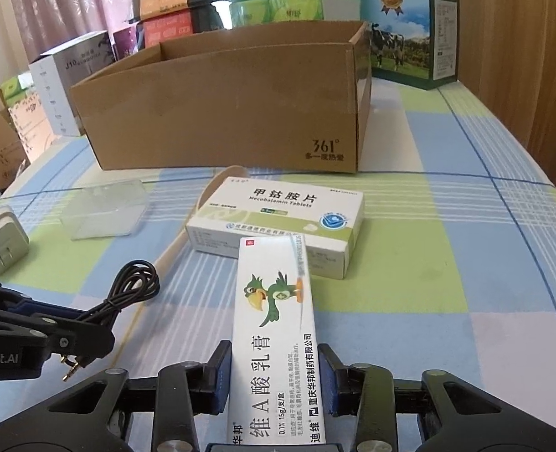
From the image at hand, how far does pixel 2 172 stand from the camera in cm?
97.7

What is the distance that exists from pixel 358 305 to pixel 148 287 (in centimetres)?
13.3

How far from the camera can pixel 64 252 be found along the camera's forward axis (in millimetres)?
290

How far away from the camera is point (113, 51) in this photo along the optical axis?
1.840ft

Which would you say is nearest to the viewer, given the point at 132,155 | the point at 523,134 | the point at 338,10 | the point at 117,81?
the point at 117,81

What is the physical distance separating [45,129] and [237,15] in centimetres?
97.3

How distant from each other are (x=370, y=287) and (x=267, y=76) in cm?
19.5

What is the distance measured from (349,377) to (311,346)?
3.7cm

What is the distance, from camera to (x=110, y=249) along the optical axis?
0.282 meters

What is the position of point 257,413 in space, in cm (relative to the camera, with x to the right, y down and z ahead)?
(-0.7, 6.7, 10.9)

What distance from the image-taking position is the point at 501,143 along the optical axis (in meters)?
0.356

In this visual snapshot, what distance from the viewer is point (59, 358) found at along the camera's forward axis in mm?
191

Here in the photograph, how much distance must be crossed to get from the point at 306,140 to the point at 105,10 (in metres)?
1.587

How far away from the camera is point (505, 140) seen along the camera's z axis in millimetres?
363

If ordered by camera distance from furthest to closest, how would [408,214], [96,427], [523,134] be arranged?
[523,134] → [408,214] → [96,427]

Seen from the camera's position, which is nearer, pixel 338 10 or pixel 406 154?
pixel 406 154

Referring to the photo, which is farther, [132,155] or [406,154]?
[132,155]

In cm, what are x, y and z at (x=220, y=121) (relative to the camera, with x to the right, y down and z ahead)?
(-5.6, -10.4, 32.3)

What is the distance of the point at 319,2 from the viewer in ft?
1.446

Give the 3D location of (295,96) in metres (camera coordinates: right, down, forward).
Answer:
(0.015, -0.114, 0.286)

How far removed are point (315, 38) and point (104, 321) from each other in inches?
16.99

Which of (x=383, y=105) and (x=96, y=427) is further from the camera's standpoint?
(x=383, y=105)

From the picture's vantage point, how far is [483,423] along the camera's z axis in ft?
0.177
